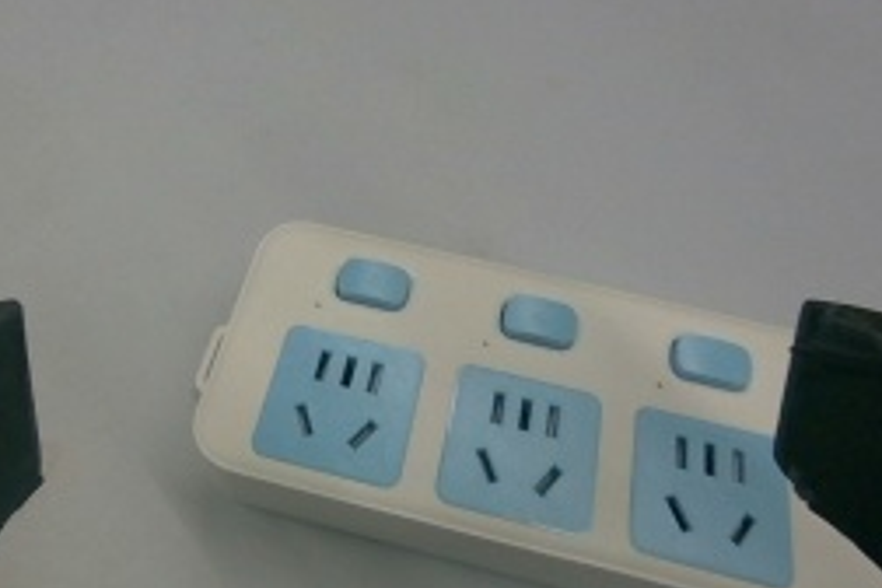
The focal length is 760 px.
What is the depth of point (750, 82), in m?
0.272
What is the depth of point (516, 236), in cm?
23.5
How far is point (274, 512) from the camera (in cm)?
18.6
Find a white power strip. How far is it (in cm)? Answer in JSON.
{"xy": [509, 418], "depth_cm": 17.2}
